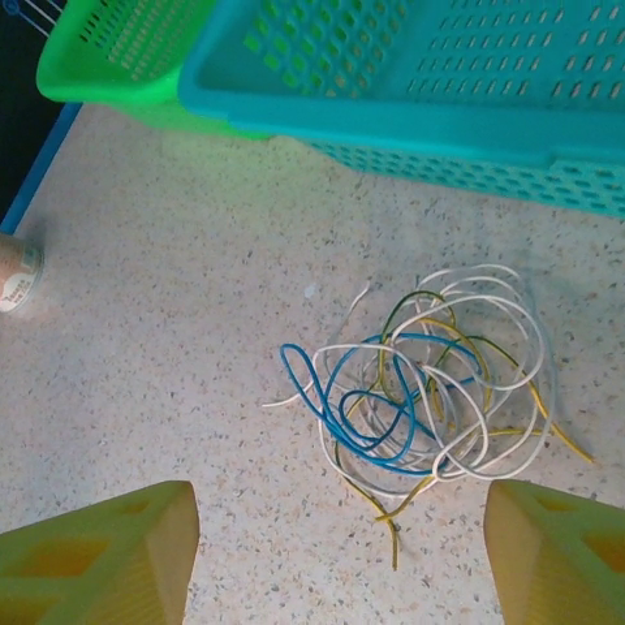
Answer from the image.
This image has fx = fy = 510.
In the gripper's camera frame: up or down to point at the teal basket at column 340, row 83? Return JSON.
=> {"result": "up"}
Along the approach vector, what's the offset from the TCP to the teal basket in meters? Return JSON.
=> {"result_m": 0.262}
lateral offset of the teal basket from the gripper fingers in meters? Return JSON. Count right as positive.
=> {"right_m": 0.002}
